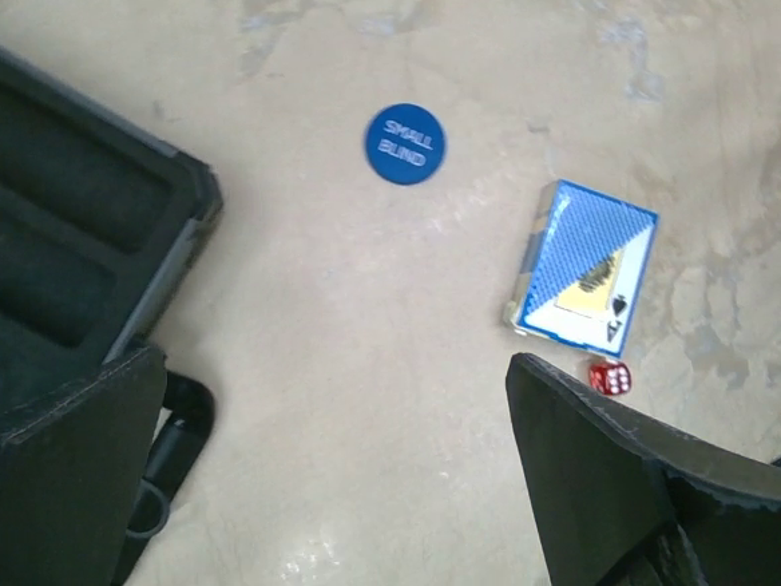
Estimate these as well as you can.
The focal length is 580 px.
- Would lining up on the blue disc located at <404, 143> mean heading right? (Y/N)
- Y
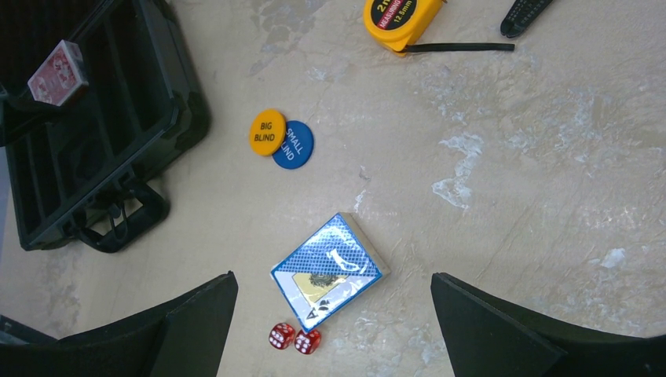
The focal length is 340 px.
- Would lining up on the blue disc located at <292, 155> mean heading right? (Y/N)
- N
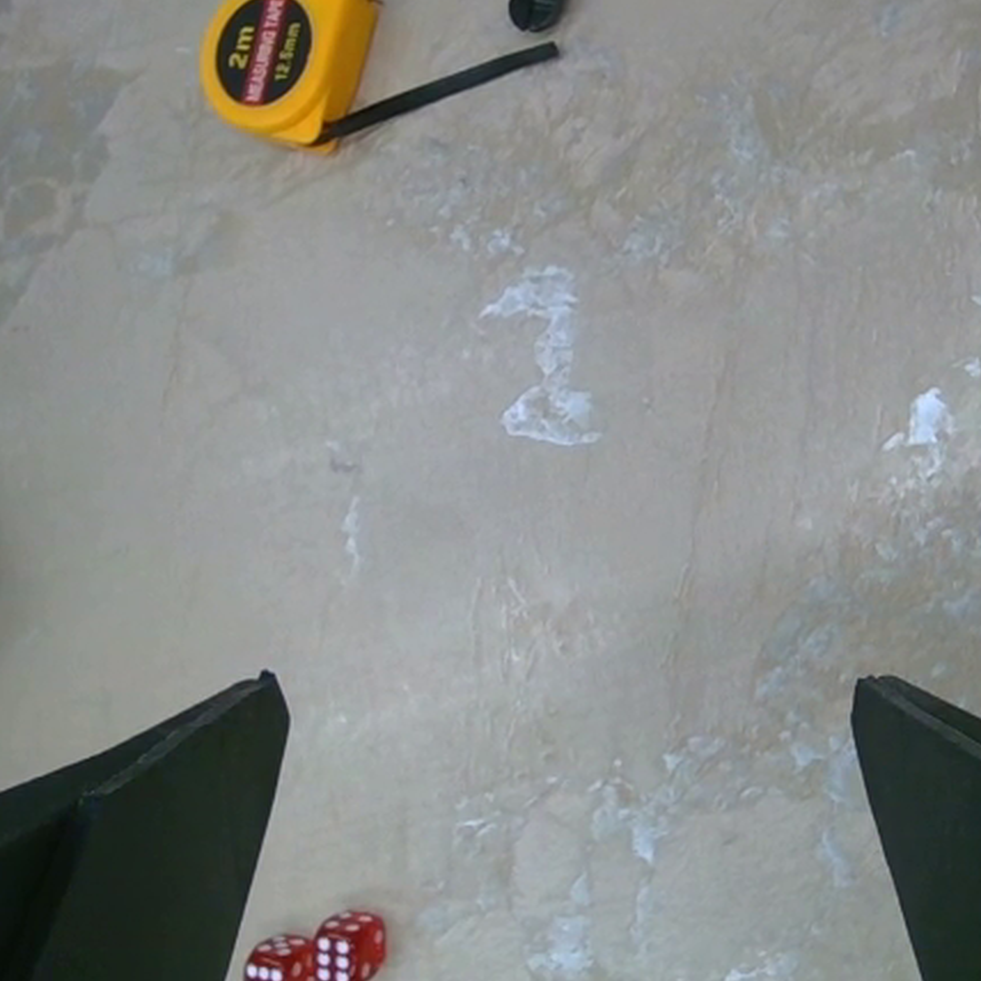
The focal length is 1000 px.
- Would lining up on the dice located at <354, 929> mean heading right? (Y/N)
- N
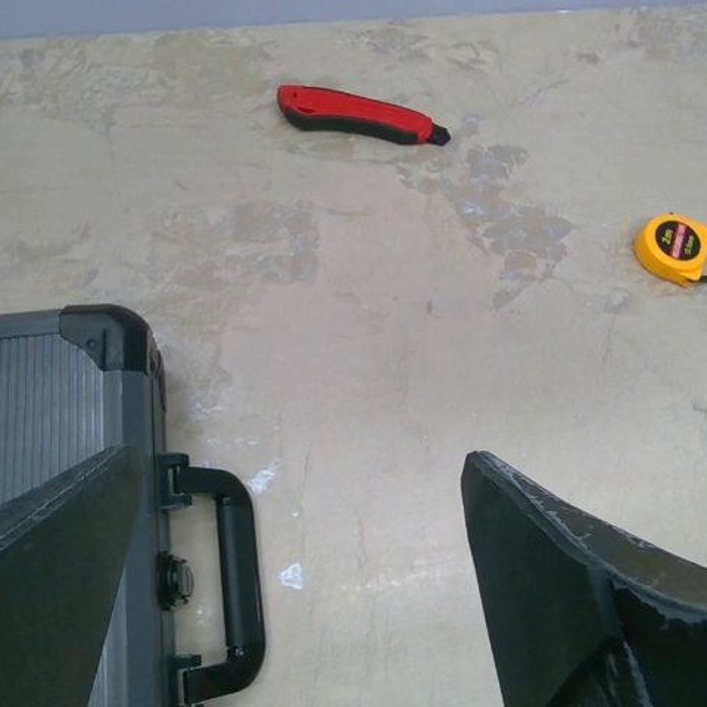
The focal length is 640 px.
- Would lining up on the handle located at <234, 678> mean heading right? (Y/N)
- N
